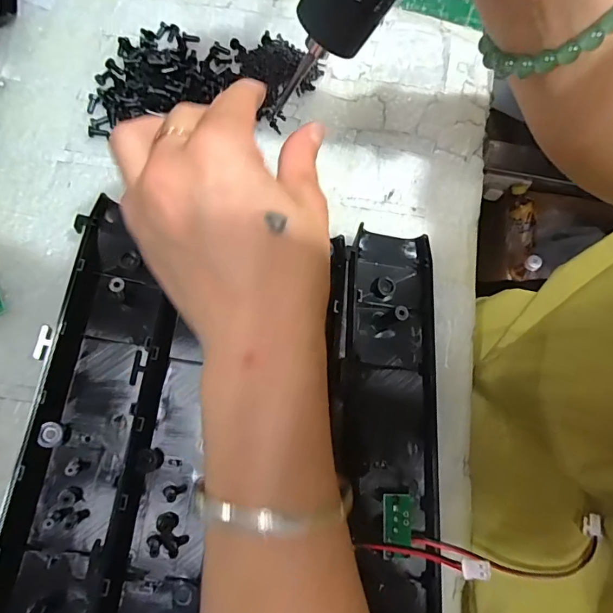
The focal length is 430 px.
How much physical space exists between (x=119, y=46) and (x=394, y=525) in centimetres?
35.7

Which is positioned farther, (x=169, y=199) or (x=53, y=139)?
(x=53, y=139)

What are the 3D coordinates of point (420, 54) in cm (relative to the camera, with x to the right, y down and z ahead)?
(8.7, -19.1, 32.7)

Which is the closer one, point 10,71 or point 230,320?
point 230,320

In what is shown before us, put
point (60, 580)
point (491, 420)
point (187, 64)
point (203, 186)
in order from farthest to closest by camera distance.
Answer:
1. point (187, 64)
2. point (491, 420)
3. point (60, 580)
4. point (203, 186)

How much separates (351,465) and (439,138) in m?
0.229

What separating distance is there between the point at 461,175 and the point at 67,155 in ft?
0.880

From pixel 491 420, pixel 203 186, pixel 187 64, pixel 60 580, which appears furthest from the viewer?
pixel 187 64

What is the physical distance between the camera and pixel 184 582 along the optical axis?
0.222 m

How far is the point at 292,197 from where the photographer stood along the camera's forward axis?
167mm

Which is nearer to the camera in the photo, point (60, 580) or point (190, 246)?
point (190, 246)

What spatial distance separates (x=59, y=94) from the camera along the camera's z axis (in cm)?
29.9

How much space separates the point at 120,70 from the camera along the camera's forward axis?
0.302 metres

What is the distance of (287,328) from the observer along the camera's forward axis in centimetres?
14.7

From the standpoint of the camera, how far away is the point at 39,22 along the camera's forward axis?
312 mm

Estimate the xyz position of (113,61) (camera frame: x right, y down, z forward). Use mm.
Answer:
(-136, -173, 304)

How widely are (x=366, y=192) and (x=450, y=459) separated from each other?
6.96 inches

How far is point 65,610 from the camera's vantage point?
21.1 centimetres

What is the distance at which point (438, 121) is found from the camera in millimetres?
309

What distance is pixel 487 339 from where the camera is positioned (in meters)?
0.363

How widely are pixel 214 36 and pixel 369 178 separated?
0.522 ft

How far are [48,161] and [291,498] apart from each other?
0.891 ft

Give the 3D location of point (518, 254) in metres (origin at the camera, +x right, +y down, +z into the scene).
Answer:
(0.510, -0.124, 1.036)
